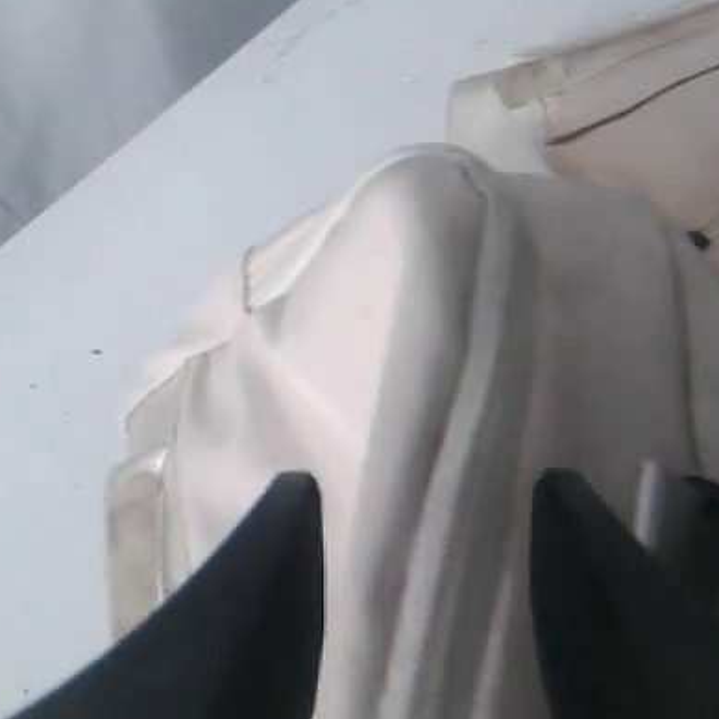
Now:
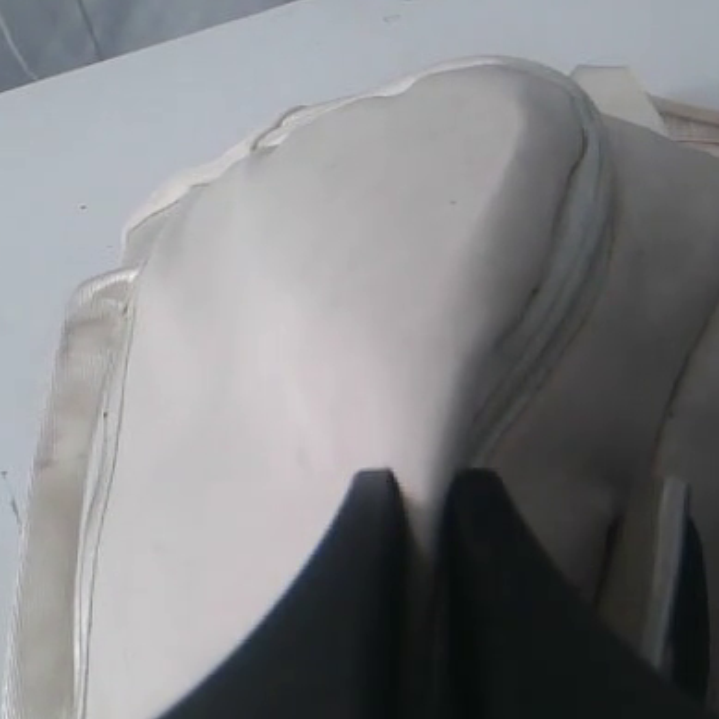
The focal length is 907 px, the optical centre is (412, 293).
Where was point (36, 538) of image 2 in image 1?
out of view
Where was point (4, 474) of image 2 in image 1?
[20, 685]
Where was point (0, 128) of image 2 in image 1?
out of view
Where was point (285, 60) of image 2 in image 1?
[183, 161]
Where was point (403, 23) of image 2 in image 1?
[283, 78]
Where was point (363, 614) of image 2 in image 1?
on the gripper
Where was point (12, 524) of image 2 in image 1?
out of view
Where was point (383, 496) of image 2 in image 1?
on the gripper
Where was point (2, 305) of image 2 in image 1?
out of view
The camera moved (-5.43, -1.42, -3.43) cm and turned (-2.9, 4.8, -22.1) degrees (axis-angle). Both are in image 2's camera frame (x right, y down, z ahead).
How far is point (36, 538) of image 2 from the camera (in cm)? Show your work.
In image 1: out of view, so can't triangulate
Estimated depth ≈ 35.0 cm
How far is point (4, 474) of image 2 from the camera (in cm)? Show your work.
In image 1: (20, 685)
Lens distortion: small
Without the rotation = (20, 685) rotated by (2.9, -4.8, 22.1) degrees = (-181, 455)
Parallax in x = -181 - 4 = -185 px
Pixels from centre = -181 - 412 = -593 px
Depth = (focal length · move right - pixels from centre · move ahead) / parallax = (907 · (-5.43) - (-593) · (-3.43)) / (-185) = (-4925.01 - 2033.99) / (-185) = -6959 / (-185) = 37.6 cm
